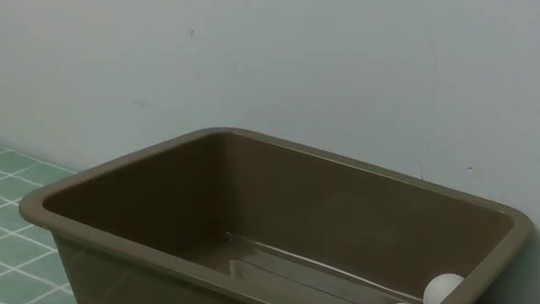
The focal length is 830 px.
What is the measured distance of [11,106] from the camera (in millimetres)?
909

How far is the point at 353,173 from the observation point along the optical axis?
0.671 metres

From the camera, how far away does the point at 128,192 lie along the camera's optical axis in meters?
0.657

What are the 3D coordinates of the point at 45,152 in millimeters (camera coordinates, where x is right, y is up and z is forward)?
(-223, -1, 899)

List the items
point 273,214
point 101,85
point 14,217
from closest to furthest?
point 273,214 → point 14,217 → point 101,85

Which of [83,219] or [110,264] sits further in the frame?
[83,219]

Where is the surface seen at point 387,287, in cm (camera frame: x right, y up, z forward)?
(9.4, -10.9, 66.6)

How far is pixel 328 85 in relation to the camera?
685 mm

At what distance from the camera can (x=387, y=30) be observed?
0.639 m

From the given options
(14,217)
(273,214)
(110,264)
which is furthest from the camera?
(14,217)

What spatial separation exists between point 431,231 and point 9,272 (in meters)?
0.323

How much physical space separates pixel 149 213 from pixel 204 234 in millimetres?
69

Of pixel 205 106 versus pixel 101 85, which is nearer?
pixel 205 106

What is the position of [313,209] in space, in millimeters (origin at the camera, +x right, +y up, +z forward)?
(35, -48, 696)

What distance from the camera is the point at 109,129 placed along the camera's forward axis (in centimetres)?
83.9

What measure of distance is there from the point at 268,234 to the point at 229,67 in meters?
0.148

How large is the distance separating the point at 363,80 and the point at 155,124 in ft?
0.753

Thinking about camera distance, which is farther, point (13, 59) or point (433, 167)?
point (13, 59)

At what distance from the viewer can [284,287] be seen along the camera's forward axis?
66.5 cm

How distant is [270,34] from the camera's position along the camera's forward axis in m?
0.703

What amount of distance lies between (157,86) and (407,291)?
301 millimetres

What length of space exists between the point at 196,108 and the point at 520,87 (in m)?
0.306

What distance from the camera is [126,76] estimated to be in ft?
2.649
